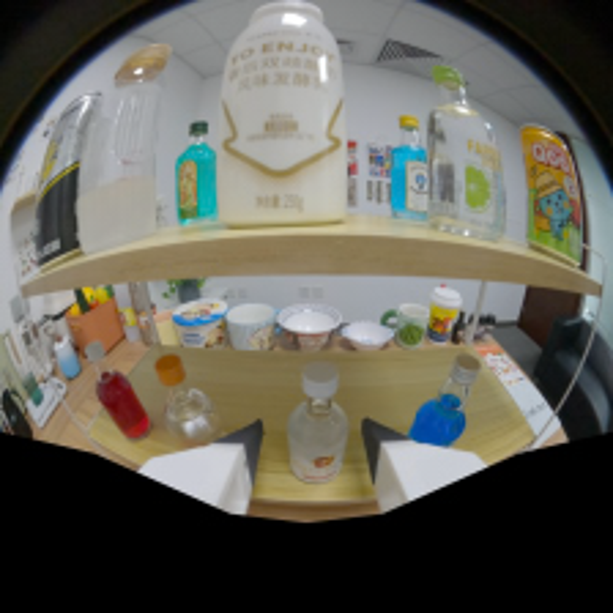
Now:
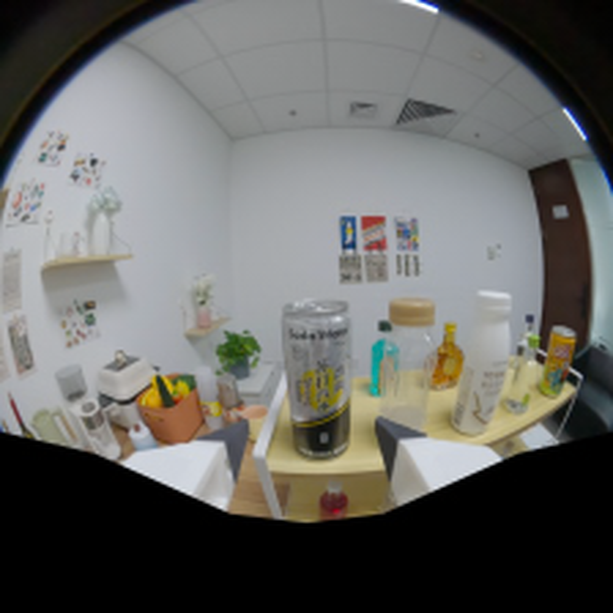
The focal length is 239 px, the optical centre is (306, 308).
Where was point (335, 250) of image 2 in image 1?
hidden
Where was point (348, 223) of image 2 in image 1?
hidden
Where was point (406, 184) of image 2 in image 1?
[382, 114]
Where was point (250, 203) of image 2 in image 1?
[215, 131]
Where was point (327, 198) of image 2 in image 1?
hidden
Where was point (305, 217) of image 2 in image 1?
hidden
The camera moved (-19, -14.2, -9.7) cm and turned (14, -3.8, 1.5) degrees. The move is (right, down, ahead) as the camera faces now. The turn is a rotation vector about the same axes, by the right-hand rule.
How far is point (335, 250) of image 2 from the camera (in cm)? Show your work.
Match in image 1: hidden, so can't triangulate
Depth by eye: about 193.4 cm
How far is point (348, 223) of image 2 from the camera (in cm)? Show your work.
Match in image 1: hidden, so can't triangulate
Depth by eye: about 188.2 cm
